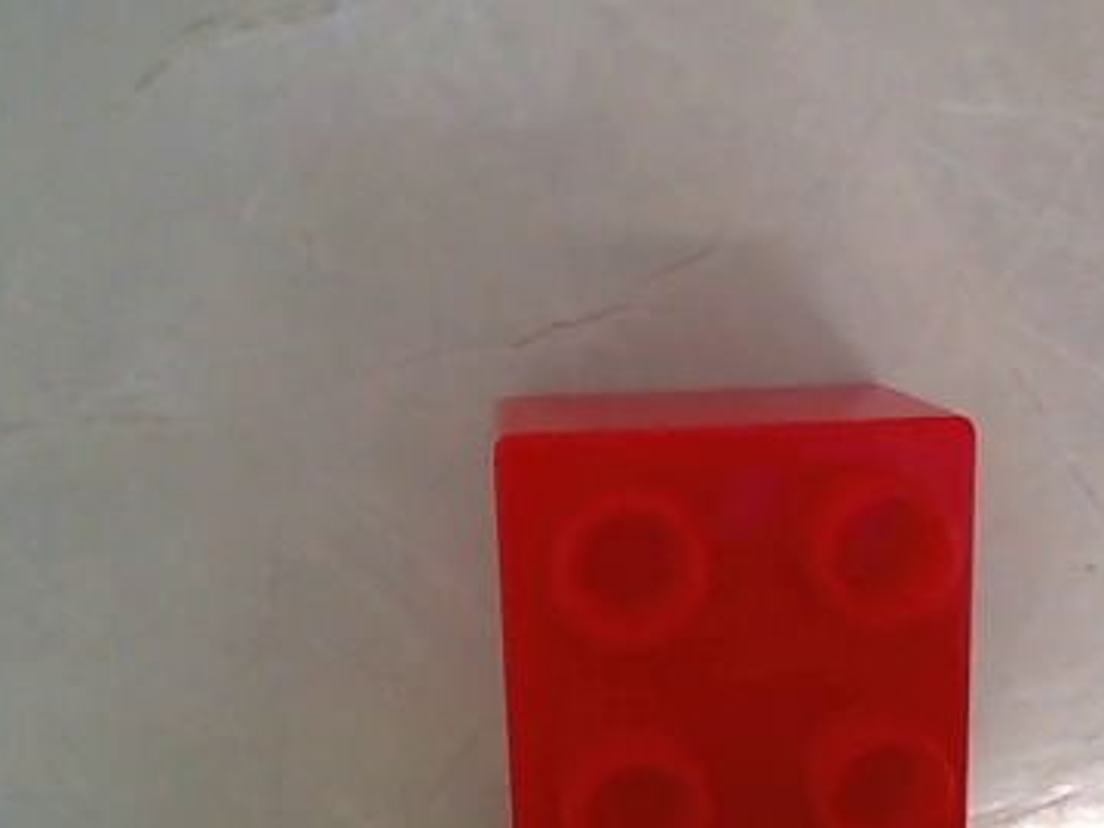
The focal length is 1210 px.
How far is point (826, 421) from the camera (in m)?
0.08
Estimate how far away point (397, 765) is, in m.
0.10
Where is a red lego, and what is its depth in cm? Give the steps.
Location: (737, 571)
Edge pixels: (513, 794), (964, 794)
Apparent span = 964 - 513 = 451 px
Real span: about 3.0 cm
Distance from the camera = focal length * real span / apparent span = 1210 * 3.0 / 451 = 8.0 cm
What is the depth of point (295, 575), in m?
0.09
